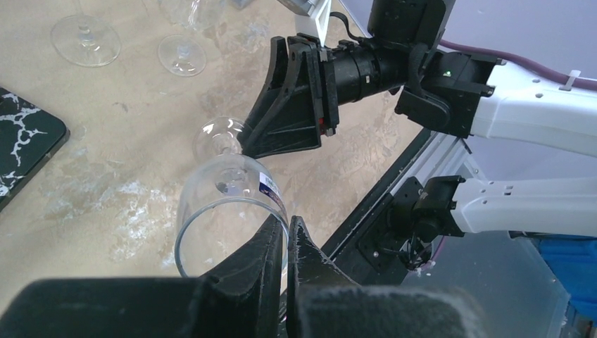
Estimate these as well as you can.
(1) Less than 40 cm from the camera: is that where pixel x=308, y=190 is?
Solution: No
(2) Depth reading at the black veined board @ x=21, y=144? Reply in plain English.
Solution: I'd estimate 32.1 cm.
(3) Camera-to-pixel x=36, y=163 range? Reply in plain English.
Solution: That's 32.4 cm.
